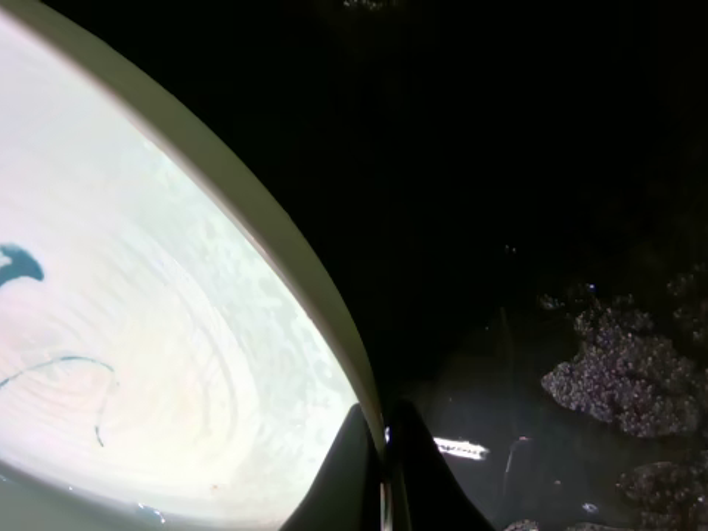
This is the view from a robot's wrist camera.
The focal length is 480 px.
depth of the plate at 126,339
The camera is 114 mm from the plate at 126,339.
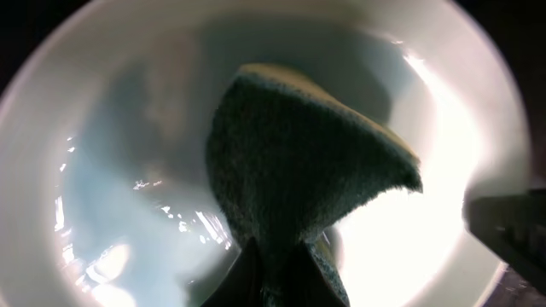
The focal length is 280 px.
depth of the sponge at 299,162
The camera is 88 mm from the sponge at 299,162.
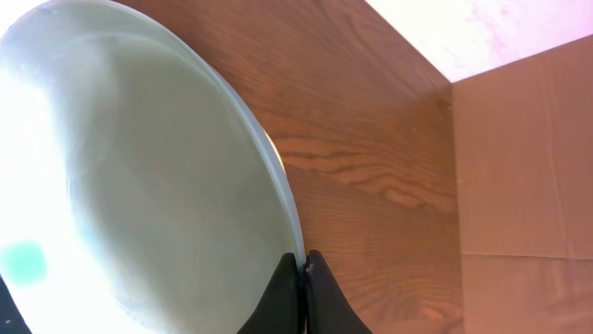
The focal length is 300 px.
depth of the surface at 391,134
The camera is 527 mm from the surface at 391,134.
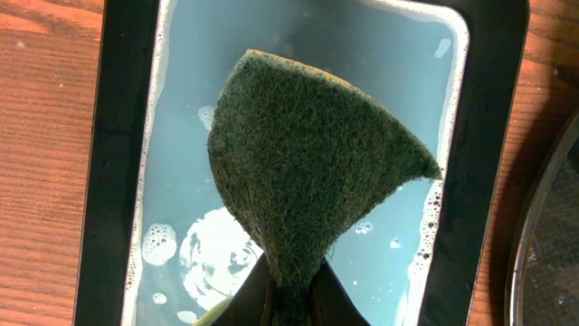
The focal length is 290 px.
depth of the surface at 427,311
The camera is 174 mm from the surface at 427,311.
